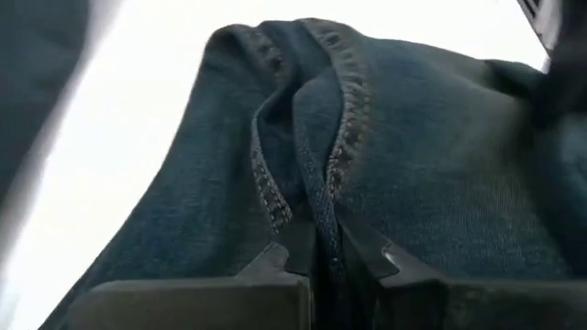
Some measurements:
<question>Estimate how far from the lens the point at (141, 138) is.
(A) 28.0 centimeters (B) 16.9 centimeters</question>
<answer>B</answer>
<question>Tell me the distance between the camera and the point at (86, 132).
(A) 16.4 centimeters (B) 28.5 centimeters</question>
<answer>A</answer>
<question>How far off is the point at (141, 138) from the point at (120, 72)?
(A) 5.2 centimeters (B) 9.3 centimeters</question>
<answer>A</answer>
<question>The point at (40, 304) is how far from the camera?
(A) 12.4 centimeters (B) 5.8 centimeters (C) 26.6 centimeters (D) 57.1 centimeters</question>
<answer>A</answer>
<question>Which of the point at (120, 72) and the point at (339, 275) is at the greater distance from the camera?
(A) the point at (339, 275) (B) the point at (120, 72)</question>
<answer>B</answer>
